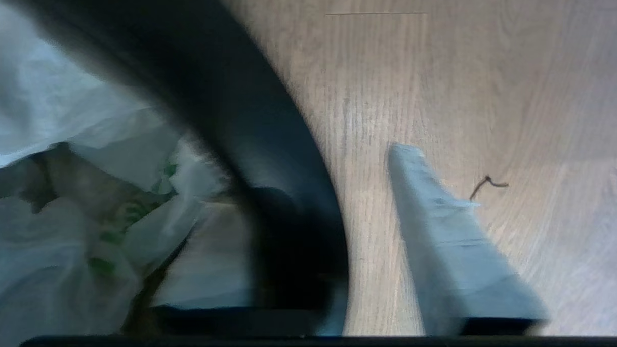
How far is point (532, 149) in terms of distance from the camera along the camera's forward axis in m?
0.561

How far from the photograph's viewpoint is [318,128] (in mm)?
427

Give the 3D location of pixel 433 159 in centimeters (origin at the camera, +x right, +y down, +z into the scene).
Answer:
(18.8, -2.1, 49.4)

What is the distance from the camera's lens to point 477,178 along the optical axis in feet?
1.799

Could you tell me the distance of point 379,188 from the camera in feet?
1.601

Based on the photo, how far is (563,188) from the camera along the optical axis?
62.6cm

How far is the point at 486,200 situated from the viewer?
578 mm

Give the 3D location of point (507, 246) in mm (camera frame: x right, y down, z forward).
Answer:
(394, 145, 647)

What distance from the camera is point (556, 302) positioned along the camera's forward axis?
750mm

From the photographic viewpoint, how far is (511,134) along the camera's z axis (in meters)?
0.533

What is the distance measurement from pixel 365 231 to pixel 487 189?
23.3cm

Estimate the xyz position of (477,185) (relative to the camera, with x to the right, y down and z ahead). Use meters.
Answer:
(0.287, 0.021, 0.556)

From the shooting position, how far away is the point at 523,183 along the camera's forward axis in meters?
0.587
